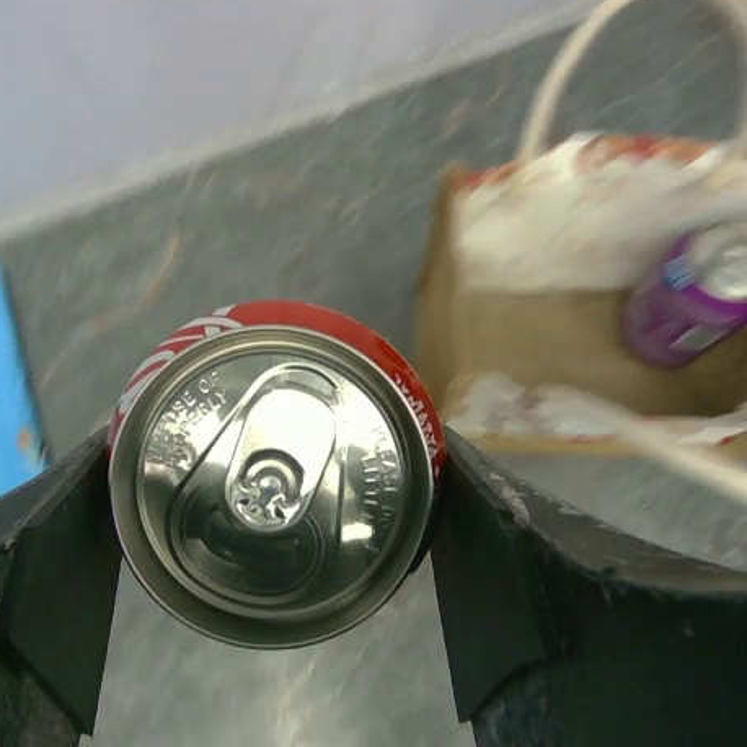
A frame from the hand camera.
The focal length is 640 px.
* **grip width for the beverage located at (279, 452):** 56 mm
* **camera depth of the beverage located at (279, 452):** 105 mm
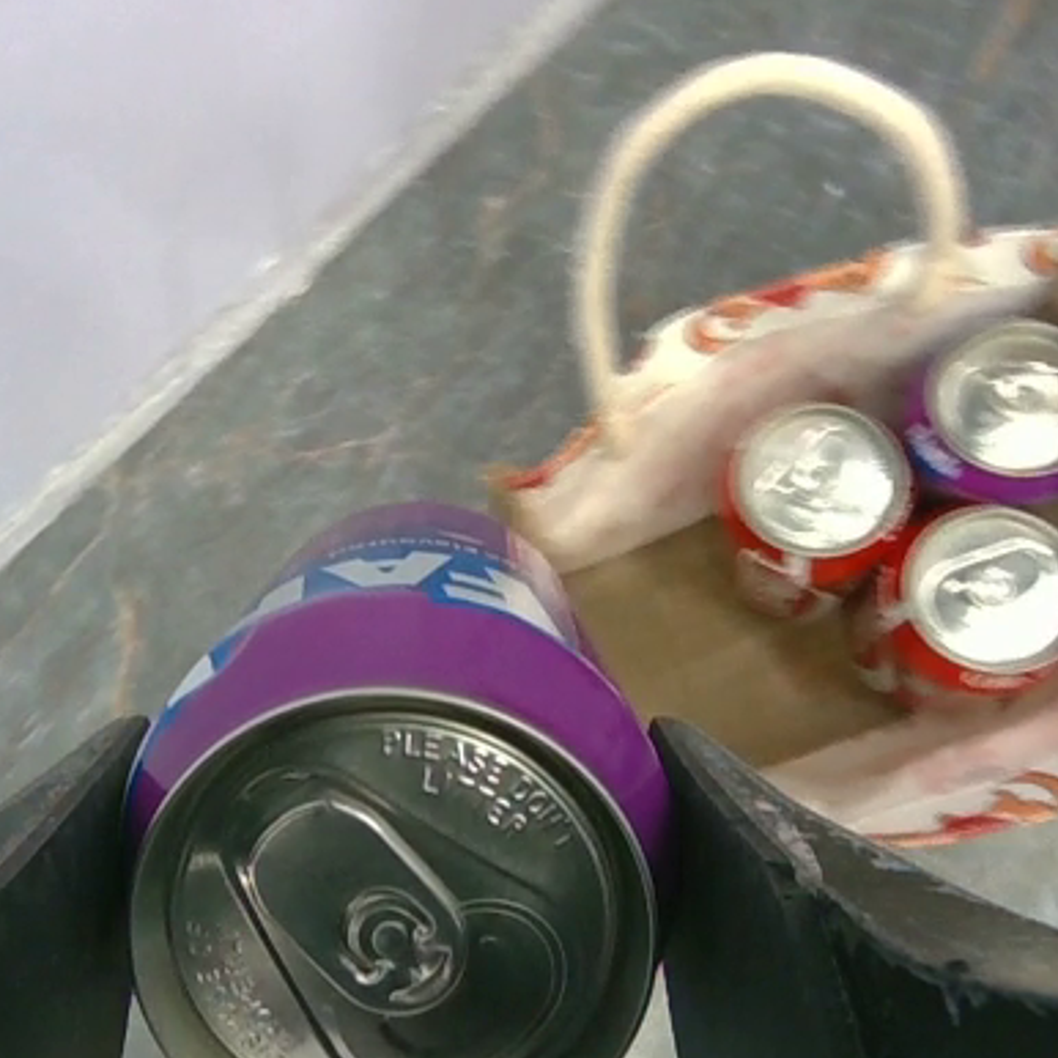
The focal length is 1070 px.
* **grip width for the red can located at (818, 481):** 60 mm
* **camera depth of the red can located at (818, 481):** 364 mm
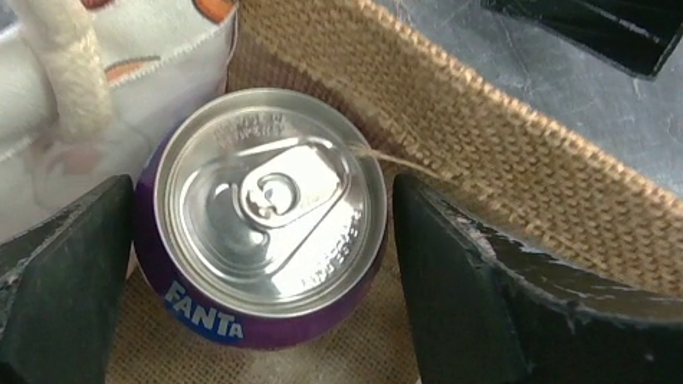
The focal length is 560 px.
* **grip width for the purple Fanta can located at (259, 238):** 56 mm
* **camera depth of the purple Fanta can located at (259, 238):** 123 mm
